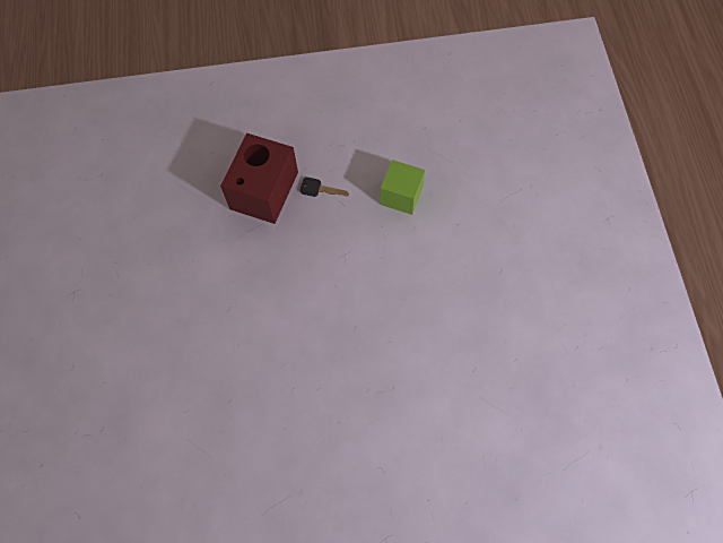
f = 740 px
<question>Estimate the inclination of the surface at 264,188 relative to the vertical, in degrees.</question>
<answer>90</answer>
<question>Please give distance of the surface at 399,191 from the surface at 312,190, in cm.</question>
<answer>9.8</answer>
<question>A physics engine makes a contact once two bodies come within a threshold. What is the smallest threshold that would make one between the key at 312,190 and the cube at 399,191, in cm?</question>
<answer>3.5</answer>
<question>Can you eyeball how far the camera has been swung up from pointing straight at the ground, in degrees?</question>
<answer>23</answer>
